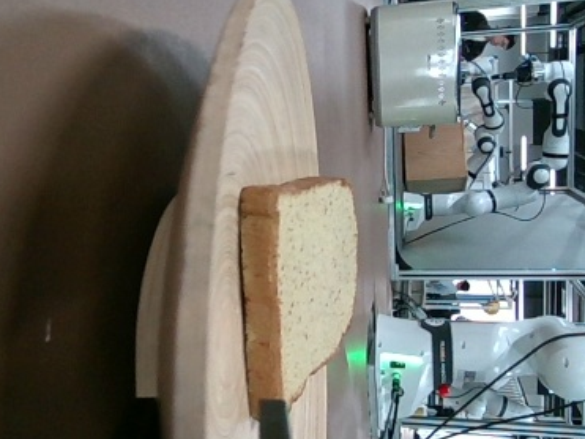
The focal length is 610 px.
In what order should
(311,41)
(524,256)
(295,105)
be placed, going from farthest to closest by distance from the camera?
(524,256), (311,41), (295,105)

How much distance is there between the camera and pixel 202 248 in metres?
0.131

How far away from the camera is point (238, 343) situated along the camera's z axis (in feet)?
0.865

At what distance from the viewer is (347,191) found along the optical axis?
0.363 m

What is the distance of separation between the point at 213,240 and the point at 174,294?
0.014 meters

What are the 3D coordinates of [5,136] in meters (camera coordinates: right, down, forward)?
(-0.072, -0.021, 0.148)

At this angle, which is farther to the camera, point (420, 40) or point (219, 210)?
point (420, 40)

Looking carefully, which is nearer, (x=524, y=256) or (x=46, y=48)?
(x=46, y=48)

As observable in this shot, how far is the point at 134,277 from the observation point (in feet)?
0.713

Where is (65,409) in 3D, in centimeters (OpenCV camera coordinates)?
(-6.5, 5.5, 17.2)

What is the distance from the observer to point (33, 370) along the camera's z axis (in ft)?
0.519

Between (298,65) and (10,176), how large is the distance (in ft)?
0.636

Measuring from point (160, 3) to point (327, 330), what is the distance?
19.6cm

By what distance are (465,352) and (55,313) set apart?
3.483 feet

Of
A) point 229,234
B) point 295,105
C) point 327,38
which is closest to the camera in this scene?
point 229,234

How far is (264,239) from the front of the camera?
0.867 ft

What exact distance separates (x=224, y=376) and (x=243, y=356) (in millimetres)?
32

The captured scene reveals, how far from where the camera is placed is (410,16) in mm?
1212

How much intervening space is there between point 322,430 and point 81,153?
283 mm

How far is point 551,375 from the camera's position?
1074mm

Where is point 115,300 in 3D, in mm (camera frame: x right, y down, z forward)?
(-60, 27, 202)

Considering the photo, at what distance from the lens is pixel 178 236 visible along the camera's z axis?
0.133 metres

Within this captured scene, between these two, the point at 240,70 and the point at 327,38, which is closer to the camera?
the point at 240,70
